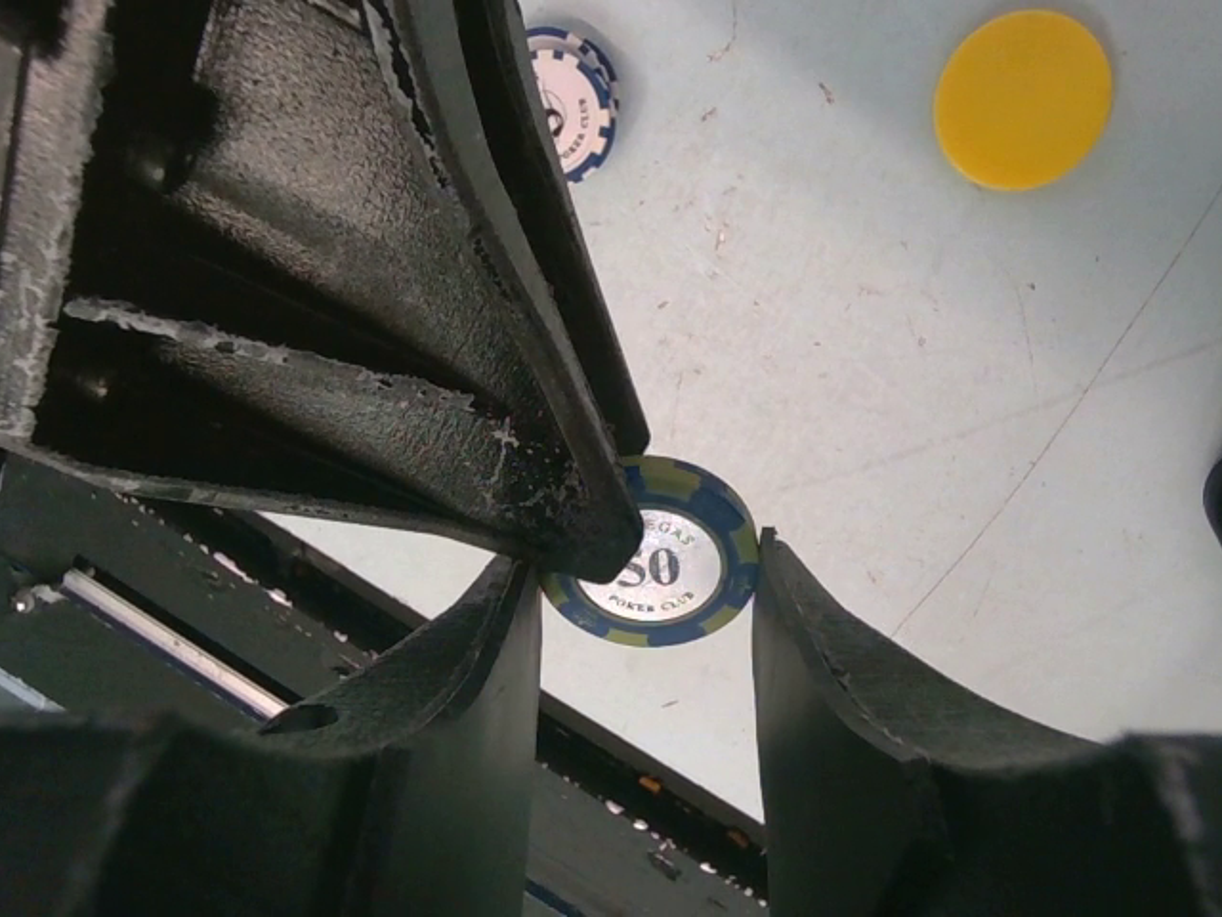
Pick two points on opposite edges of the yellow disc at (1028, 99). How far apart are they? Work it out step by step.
Actual size ≈ 5.0 cm
Edge pixels: (934, 99), (1112, 99)
Size in the image = 1112 − 934 = 178 px
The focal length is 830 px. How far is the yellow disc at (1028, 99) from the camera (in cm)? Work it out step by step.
Depth = focal length × actual size / size in the image = 830 × 5.0 / 178 = 23.3 cm
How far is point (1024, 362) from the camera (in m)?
0.27
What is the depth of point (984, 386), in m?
0.27
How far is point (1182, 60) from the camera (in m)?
0.24
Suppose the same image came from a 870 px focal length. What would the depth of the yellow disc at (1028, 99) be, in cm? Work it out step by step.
Depth = focal length × actual size / size in the image = 870 × 5.0 / 178 = 24.4 cm
